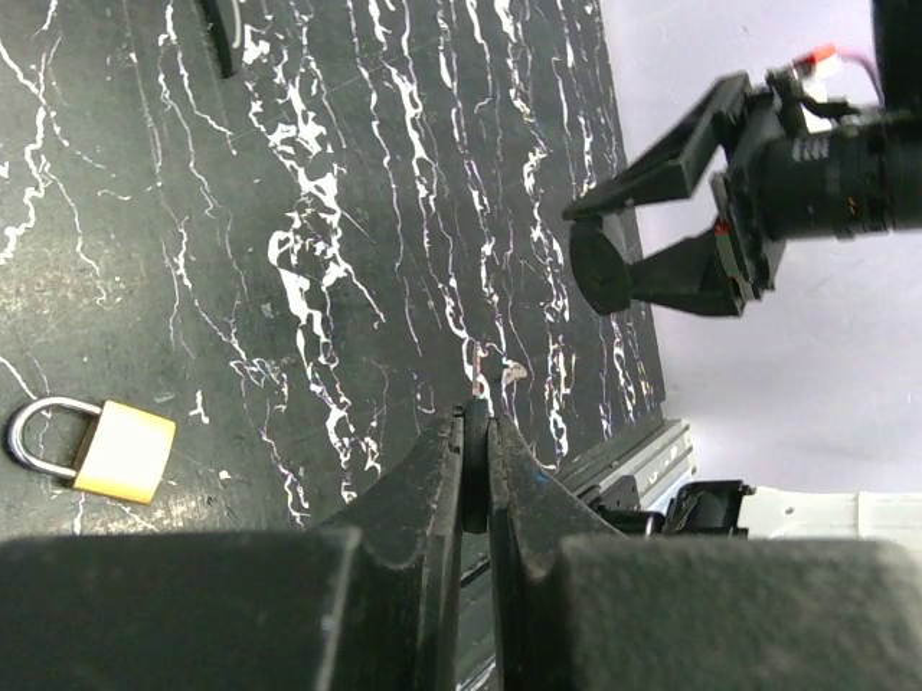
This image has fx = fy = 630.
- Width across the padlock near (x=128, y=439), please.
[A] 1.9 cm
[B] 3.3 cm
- B
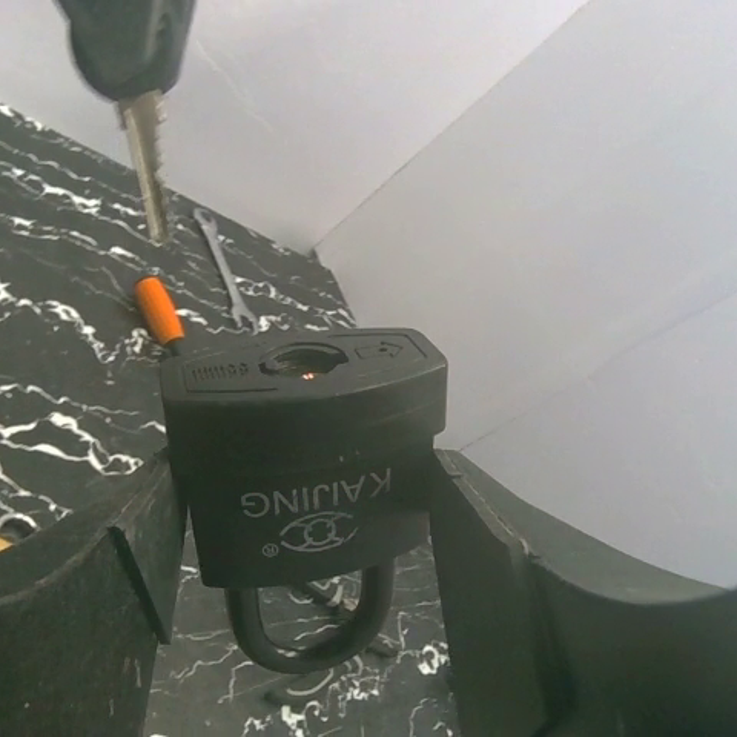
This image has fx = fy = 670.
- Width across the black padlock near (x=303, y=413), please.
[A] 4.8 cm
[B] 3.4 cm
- A
